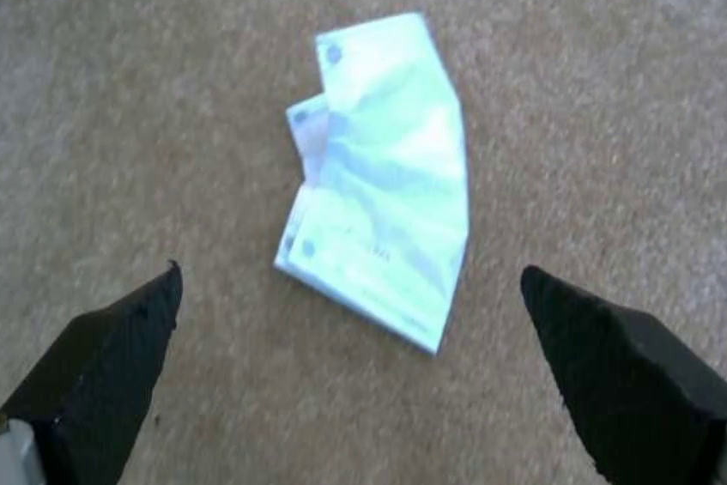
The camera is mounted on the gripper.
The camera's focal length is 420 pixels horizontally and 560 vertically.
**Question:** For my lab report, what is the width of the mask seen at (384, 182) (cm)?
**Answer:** About 8.6 cm.

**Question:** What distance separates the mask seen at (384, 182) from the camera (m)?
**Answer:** About 0.211 m.

